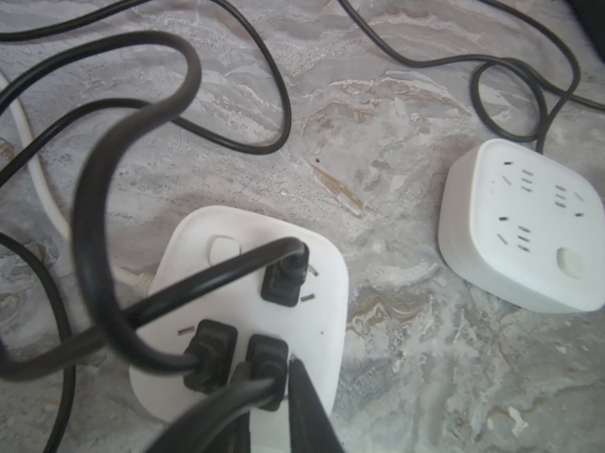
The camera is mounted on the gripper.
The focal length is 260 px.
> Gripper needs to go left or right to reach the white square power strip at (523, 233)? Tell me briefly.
Right for the white square power strip at (523, 233).
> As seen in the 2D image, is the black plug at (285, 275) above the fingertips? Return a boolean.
True.
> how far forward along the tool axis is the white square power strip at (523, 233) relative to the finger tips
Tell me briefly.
77 mm more.
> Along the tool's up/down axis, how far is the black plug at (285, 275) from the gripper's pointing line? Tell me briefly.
The black plug at (285, 275) is 13 mm up.
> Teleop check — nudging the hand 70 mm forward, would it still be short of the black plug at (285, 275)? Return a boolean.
false
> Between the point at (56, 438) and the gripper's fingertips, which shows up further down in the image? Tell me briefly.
In the image, the point at (56, 438) appears further down.
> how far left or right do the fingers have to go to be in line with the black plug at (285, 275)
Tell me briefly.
From here, 7 mm to the right.
